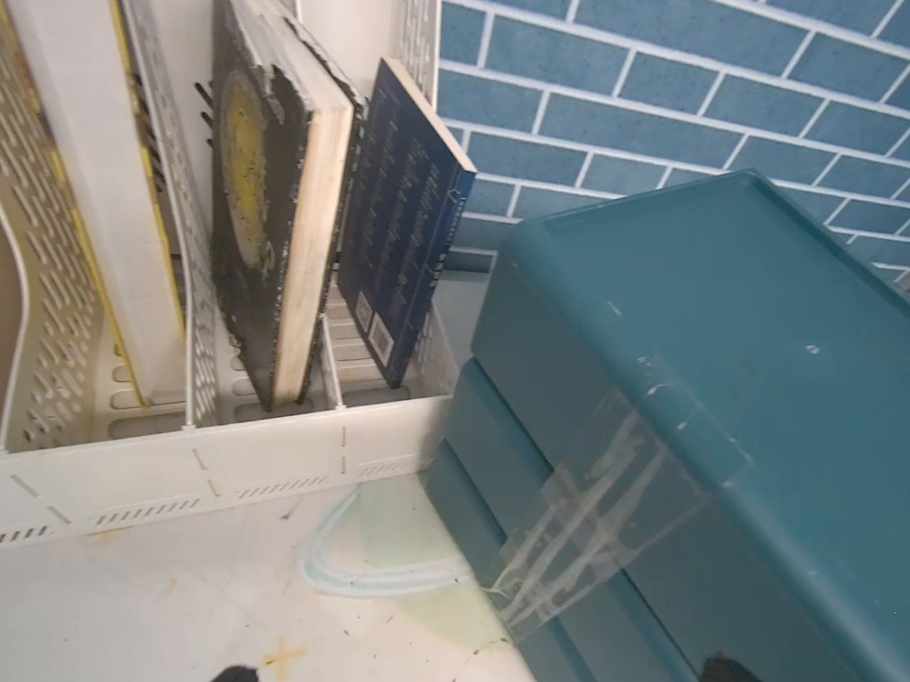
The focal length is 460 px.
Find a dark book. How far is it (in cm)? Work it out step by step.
Location: (413, 167)
Endpoints: (374, 359), (429, 104)
Apparent span = √((429 − 374)² + (359 − 104)²) = 261 px
Actual span ≈ 18.9 cm
Depth = focal length × actual span ÷ apparent span = 460 × 18.9 ÷ 261 = 33.3 cm
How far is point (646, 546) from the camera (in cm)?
17.5
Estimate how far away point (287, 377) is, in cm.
34.4
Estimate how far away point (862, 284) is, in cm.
23.2
